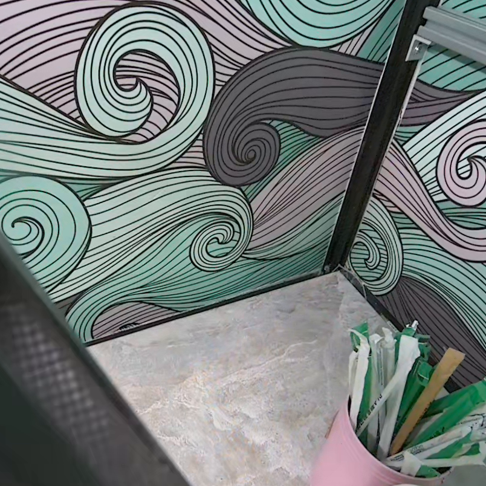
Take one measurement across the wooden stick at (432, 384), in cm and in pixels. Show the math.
Real size ≈ 11.2 cm
Endpoints: (391, 446), (457, 350)
Size in pixels = √((457 - 391)² + (446 - 350)²) = 116 px
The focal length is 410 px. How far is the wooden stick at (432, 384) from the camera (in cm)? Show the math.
Depth = focal length · real size / size in pixels = 410 · 11.2 / 116 = 39.6 cm
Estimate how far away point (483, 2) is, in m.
0.478
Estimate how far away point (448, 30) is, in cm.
50.9
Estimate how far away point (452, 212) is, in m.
0.575
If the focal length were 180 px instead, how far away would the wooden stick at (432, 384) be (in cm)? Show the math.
Depth = focal length · real size / size in pixels = 180 · 11.2 / 116 = 17.4 cm
